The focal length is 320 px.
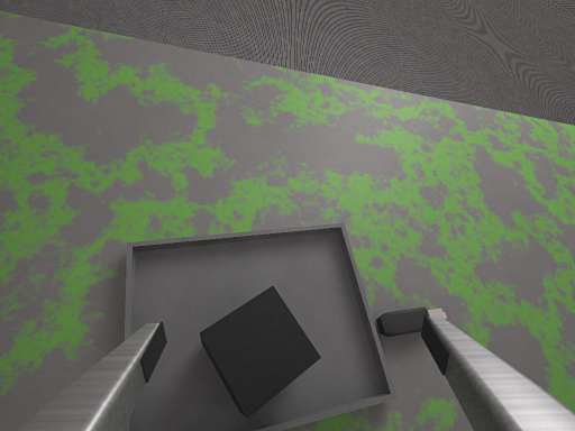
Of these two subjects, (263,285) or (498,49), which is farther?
(498,49)

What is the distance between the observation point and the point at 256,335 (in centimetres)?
17.2

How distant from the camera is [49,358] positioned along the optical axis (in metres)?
0.189

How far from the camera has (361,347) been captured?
0.228m

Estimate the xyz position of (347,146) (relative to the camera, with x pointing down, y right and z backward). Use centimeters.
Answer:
(-7.1, 6.2, -32.4)

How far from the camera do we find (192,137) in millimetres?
288

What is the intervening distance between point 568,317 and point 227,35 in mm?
1836

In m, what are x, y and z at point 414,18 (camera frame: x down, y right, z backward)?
(-1.378, 0.891, -2.203)

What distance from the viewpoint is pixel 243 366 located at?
0.163m

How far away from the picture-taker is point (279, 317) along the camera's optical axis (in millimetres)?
179

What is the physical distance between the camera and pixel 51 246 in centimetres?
21.8

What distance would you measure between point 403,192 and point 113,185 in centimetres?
25.9

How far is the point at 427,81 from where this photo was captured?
1872 millimetres

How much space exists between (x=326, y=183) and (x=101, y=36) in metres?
0.276

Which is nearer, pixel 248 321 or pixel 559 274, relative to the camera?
pixel 248 321

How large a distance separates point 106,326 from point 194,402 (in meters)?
0.075

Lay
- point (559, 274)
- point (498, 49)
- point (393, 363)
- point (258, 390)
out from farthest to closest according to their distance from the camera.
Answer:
point (498, 49) → point (559, 274) → point (393, 363) → point (258, 390)
